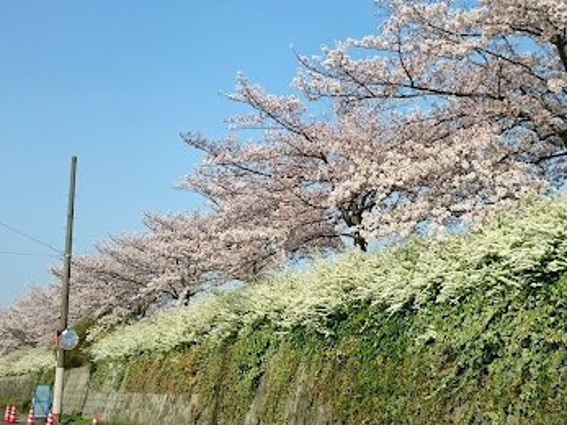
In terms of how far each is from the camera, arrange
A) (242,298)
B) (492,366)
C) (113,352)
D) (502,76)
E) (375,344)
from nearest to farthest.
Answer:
(492,366)
(375,344)
(502,76)
(242,298)
(113,352)

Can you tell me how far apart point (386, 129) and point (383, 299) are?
7.56 m

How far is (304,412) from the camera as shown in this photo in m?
13.9

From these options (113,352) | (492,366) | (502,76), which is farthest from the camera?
(113,352)

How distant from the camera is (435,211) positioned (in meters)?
12.5

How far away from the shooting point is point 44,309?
56.5 m

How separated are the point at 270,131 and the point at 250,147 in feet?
2.54

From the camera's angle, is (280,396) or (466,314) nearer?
(466,314)

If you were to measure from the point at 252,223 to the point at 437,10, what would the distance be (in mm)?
8835

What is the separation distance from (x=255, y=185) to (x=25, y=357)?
38.3 m

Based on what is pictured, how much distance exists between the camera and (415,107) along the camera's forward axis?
589 inches

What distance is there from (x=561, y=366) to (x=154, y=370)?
18391mm

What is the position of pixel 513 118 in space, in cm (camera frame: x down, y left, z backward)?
(-180, -441, -1390)

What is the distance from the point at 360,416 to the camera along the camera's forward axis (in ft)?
38.8

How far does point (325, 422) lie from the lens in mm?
12933

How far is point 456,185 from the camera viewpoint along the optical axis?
42.9ft

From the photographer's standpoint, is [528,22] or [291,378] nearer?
[528,22]

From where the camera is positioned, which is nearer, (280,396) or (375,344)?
(375,344)

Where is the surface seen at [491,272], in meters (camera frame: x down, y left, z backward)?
(0.76, -2.64, -9.29)

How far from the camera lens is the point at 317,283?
13980mm

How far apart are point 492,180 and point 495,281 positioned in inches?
168

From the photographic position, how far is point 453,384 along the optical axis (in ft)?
32.1

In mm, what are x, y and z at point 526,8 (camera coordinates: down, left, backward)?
(-3429, -4096, -12169)
